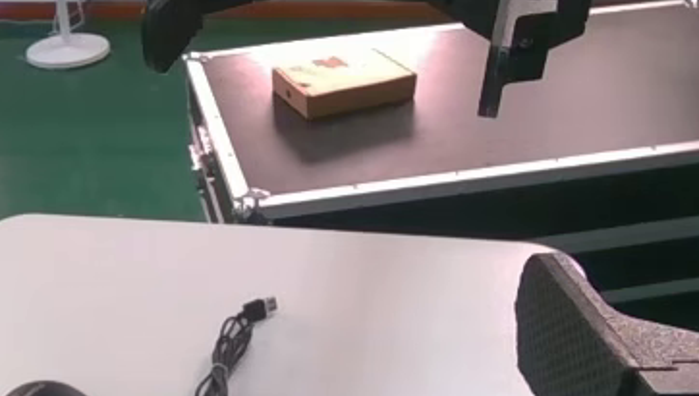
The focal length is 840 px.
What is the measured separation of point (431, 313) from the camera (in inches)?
30.89

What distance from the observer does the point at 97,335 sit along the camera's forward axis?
2.335ft

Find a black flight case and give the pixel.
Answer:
(572,134)

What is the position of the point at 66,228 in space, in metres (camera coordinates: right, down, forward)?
(-0.298, 0.032, 0.851)

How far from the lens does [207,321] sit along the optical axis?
0.743 meters

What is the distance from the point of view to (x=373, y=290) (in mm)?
804

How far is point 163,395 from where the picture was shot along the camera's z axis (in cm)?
66.0

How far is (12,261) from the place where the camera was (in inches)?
31.26

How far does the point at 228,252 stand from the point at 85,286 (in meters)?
0.147

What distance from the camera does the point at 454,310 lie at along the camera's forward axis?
2.597ft

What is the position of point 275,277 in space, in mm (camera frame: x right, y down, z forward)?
(-73, 77, 809)

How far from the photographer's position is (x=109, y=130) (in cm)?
278.5

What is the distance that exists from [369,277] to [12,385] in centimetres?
34.9
